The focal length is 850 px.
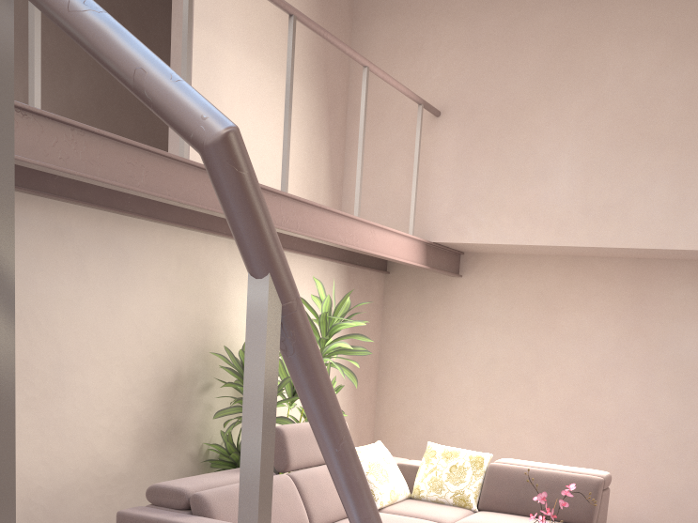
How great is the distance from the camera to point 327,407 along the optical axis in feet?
3.81

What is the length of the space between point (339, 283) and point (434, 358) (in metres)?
1.12

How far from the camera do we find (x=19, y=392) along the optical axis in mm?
4297

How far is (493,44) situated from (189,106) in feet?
20.1

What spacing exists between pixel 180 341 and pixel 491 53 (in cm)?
323

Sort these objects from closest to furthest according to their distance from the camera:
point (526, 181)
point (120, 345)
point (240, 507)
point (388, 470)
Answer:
point (240, 507)
point (120, 345)
point (388, 470)
point (526, 181)

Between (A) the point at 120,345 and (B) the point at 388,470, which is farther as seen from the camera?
(B) the point at 388,470

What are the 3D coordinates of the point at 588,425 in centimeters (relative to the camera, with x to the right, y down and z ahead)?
(196, 130, 679)

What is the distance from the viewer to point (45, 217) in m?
4.50

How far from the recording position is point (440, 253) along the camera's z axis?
709cm

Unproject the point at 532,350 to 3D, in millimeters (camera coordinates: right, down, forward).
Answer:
(1526, 718, 7095)

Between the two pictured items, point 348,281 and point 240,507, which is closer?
point 240,507

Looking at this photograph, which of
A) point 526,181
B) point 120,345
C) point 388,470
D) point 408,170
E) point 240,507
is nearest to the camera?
point 240,507

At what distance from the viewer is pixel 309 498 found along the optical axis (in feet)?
15.2

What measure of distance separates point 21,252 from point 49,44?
307 centimetres

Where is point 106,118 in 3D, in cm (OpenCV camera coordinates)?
(-191, -107, 746)

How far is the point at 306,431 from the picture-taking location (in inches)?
194

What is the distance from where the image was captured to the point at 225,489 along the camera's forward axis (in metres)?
4.12

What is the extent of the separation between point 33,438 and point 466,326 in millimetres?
4019

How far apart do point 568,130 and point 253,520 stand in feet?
19.2

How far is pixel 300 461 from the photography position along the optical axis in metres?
4.78

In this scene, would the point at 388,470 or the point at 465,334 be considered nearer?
the point at 388,470

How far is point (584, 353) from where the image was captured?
688 cm
